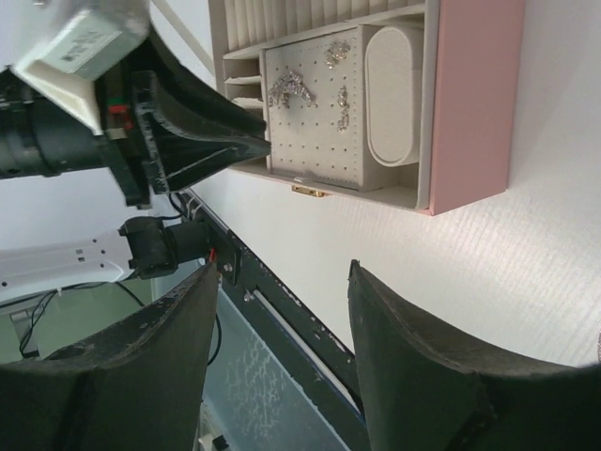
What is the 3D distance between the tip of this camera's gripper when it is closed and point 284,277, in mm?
362

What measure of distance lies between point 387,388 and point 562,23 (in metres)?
0.22

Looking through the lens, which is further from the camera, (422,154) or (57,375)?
(422,154)

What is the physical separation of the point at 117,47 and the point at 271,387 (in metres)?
0.54

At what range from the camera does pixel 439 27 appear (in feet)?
0.62

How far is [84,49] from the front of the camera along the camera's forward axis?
147 millimetres

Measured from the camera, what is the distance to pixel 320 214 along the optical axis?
42.0 cm

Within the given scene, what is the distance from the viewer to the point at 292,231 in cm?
46.8

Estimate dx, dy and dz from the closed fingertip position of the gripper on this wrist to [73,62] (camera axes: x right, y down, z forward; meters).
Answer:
(-0.080, -0.080, 0.002)

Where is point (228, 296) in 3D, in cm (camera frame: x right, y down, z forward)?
(-11.6, 11.4, 64.7)

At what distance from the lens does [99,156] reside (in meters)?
0.22

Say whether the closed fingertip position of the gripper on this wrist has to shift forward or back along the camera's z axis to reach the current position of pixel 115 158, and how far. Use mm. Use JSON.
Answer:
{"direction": "forward", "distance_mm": 60}

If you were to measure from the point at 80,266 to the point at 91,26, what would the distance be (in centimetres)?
42.4

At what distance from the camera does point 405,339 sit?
0.274 ft

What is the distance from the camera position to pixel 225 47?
35.5cm

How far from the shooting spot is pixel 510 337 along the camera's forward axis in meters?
0.28

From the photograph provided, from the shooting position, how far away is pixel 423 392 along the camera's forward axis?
72 millimetres

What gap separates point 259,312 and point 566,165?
432 mm

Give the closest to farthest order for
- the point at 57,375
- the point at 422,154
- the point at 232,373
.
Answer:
the point at 57,375 → the point at 422,154 → the point at 232,373

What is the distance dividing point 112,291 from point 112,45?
33.70 inches

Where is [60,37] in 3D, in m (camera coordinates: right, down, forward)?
(-0.085, -0.067, 0.139)

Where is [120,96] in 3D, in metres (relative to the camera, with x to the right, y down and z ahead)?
(-0.084, -0.060, 0.185)

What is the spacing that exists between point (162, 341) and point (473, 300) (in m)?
0.27

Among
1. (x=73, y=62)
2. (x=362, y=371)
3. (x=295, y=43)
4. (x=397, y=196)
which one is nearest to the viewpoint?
(x=362, y=371)

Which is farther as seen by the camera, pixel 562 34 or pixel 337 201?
pixel 337 201

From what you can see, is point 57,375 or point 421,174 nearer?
point 57,375

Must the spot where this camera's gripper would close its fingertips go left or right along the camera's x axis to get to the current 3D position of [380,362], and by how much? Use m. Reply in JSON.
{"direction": "right", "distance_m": 0.027}
